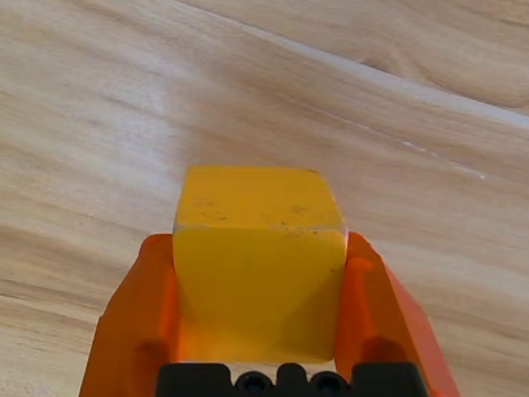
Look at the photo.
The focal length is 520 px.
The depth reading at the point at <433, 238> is 0.190 meters.
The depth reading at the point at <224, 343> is 0.132 meters.
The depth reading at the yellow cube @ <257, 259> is 0.122 meters.
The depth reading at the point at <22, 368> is 0.205 meters.
